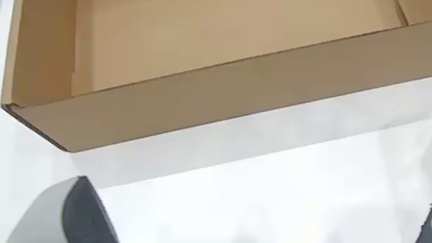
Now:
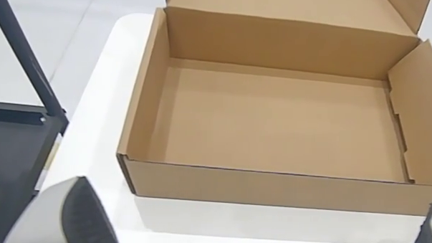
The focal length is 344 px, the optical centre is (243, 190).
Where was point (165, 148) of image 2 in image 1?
[90, 85]
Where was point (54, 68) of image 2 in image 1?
hidden
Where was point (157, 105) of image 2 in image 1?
[72, 38]
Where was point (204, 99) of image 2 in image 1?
[128, 12]
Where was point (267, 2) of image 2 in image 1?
out of view
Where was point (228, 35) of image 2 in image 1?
out of view
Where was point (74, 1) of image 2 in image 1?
out of view
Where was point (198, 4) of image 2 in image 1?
out of view
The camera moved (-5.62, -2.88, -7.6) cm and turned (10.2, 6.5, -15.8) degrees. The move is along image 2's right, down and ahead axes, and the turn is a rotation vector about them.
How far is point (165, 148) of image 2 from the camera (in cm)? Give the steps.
Same point in image 1: (90, 85)
Lens distortion: small
Without the rotation = (90, 85) rotated by (-10.2, -6.5, 15.8) degrees = (77, 102)
Shift in x = 77 - 165 = -88 px
Pixels from centre = 77 - 243 = -166 px
Depth = (focal length * move right - pixels from centre * move ahead) / shift = (344 * (-5.62) - (-166) * (-7.6)) / (-88) = (-1933.28 - 1261.6) / (-88) = -3194.88 / (-88) = 36.3 cm
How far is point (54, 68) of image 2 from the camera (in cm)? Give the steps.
Same point in image 1: hidden, so can't triangulate
Estimated depth ≈ 120.4 cm
